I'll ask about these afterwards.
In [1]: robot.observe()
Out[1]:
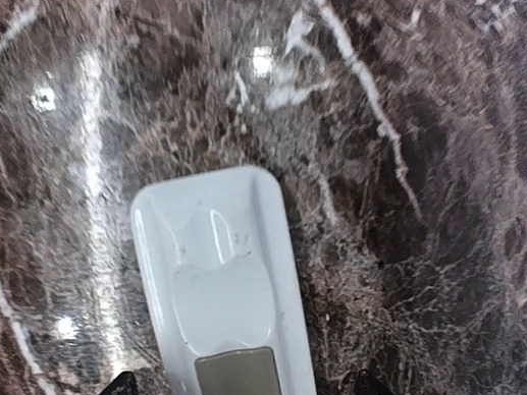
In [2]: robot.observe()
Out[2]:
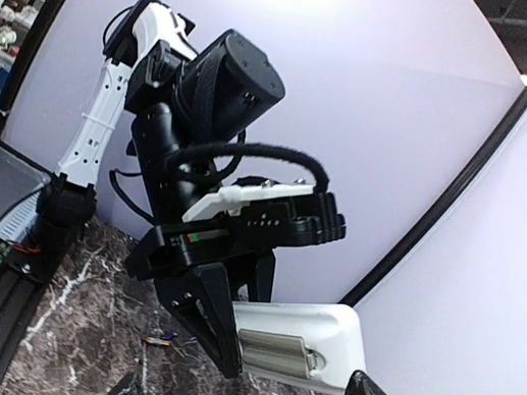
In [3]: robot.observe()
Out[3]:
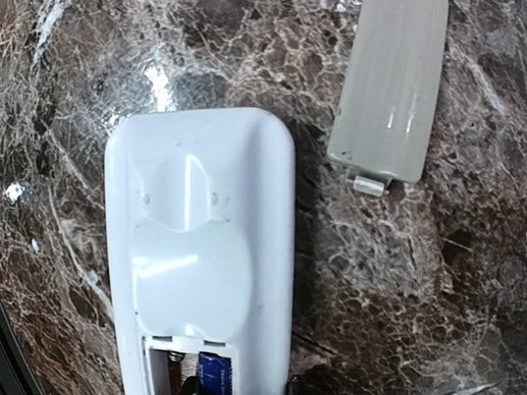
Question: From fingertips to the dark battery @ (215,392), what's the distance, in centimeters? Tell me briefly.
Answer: The gap is 1.2 centimetres.

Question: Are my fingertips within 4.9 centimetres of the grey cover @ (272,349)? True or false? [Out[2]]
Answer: false

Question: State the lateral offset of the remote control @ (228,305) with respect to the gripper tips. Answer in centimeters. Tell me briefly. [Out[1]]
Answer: My estimate is 0.5 centimetres to the left.

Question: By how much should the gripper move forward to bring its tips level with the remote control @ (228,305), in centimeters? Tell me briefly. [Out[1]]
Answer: I'd say 1.7 centimetres.

